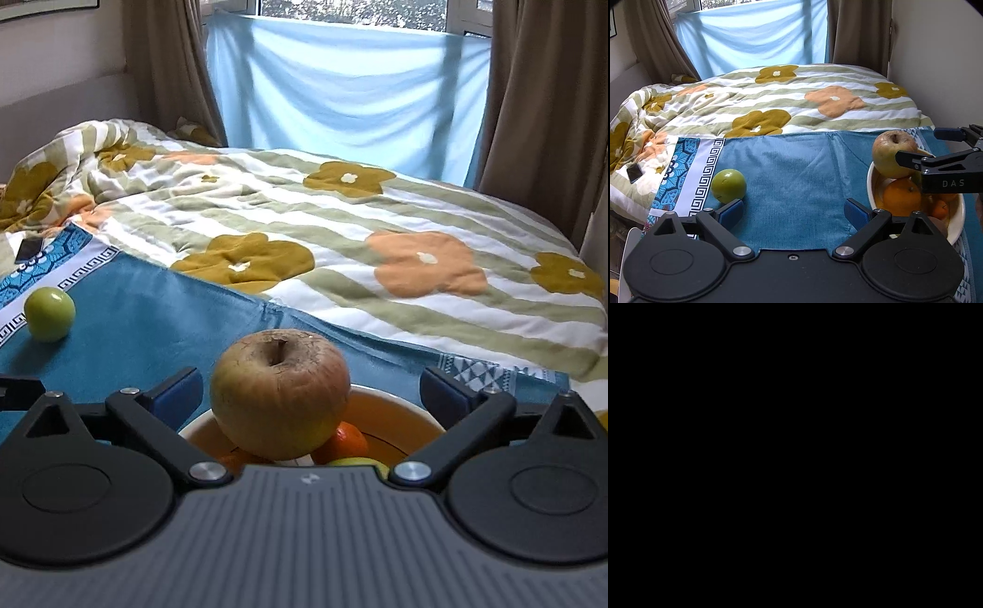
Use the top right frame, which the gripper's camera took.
Find the difference in distance from the camera, the point at [752, 152] versus the teal cloth at [796, 177]. (in cm) No need to be exact. Reply in plain English. -> The extra depth of the point at [752, 152] over the teal cloth at [796, 177] is 5 cm.
closer one? the flowered duvet at [796, 102] / the point at [878, 233]
Reply in plain English. -> Between the point at [878, 233] and the flowered duvet at [796, 102], the nearer to the camera turns out to be the point at [878, 233].
Determine the distance from the teal cloth at [796, 177] to the point at [661, 139]. (in cm) No need to be exact. Reply in plain English. -> Measured in 3D, the distance from the teal cloth at [796, 177] to the point at [661, 139] is 84 cm.
Is the point at [661, 139] less than 55 cm from the camera? (yes/no) -> No
With the point at [754, 238] as zero, what's the depth of the point at [831, 152], in cm? No need to be exact. Reply in plain English. -> The camera's distance to the point at [831, 152] is greater than its distance to the point at [754, 238] by 10 cm.
